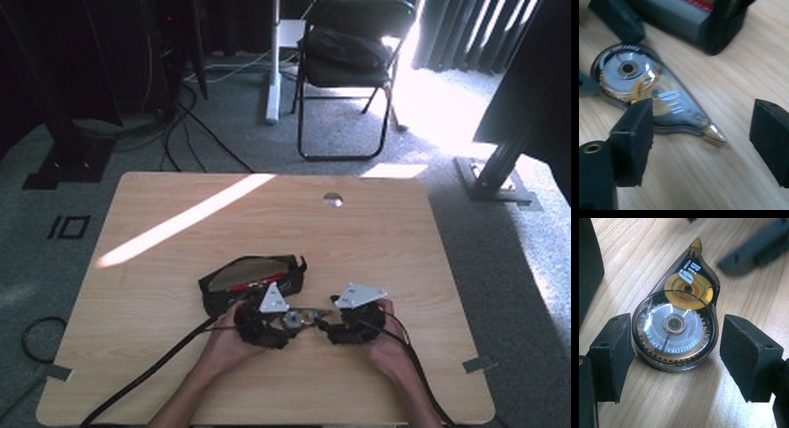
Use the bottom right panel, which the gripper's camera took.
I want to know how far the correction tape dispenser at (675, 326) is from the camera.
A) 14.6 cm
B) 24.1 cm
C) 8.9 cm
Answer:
C
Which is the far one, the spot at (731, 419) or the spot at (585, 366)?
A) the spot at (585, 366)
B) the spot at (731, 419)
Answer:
B
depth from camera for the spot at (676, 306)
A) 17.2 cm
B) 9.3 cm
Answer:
B
